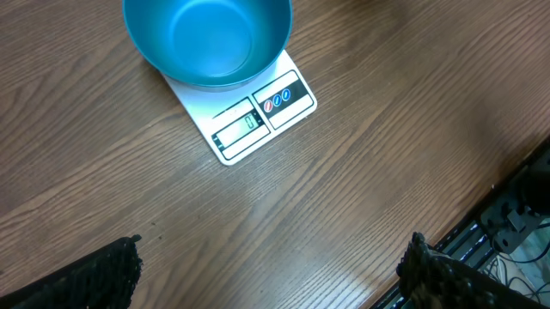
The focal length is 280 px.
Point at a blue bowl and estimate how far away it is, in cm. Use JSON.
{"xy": [210, 41], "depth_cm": 34.5}
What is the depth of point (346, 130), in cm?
39.8
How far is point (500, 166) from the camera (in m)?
0.433
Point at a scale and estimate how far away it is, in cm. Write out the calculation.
Location: (241, 116)
Edge pixels: (195, 122), (290, 60)
Span in the image = √((290 - 195)² + (122 - 60)²) = 113 px
Real span ≈ 15.1 cm
Distance = focal length · real span / span in the image = 280 · 15.1 / 113 = 37.4 cm
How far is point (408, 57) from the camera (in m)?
0.431
